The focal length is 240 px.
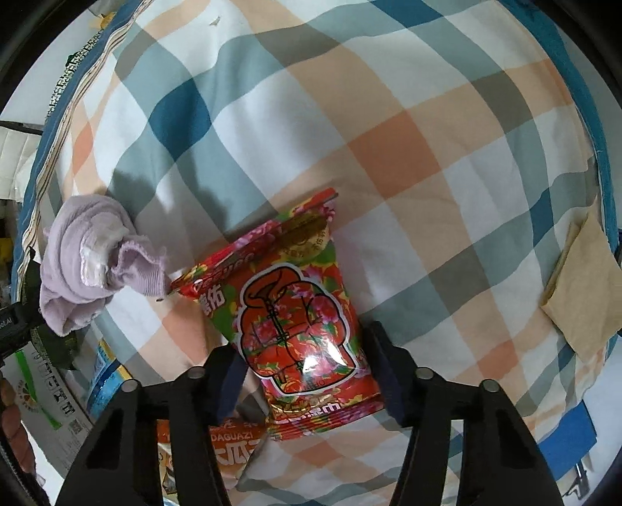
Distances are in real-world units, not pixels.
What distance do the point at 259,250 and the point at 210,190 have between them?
0.095ft

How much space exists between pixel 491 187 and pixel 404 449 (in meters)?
0.156

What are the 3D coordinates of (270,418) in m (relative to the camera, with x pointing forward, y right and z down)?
(0.103, -0.020, 0.079)

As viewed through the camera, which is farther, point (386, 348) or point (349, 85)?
point (386, 348)

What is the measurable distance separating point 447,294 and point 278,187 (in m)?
0.080

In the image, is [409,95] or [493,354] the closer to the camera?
[409,95]

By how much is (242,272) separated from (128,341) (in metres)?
0.087

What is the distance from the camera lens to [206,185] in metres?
0.080

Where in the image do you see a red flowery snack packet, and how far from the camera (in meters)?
(295, 327), 0.089 meters

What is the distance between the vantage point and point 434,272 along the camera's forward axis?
0.087m

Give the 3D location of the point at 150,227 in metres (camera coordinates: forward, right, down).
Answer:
(0.085, -0.068, -0.016)

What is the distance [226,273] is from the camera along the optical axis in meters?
0.088

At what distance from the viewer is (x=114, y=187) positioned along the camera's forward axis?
0.261ft

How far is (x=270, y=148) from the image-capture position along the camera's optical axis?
76 millimetres

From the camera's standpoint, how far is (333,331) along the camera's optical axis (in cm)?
8.9

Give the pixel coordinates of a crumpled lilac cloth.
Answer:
(89, 265)

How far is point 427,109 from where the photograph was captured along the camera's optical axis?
2.66 inches

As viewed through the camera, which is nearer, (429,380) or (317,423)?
(429,380)

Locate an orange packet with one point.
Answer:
(229,444)

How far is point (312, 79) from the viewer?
67 millimetres
